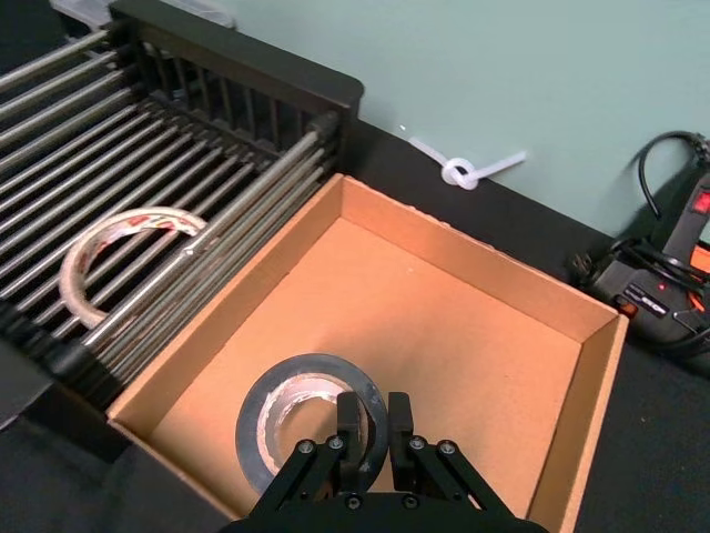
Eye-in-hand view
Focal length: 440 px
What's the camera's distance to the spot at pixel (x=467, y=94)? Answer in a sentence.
That's 32.6 cm.

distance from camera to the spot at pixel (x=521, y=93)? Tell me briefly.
Somewhere near 30.2 cm.

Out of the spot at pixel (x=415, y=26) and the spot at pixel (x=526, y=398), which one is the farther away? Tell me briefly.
The spot at pixel (x=415, y=26), I'd say.

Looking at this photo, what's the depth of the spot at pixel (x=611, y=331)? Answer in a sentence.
I'd say 24.7 cm.

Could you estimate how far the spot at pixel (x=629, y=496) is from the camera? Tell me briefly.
Approximately 23.0 cm.

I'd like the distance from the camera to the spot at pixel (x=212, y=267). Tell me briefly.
Approximately 23.5 cm.

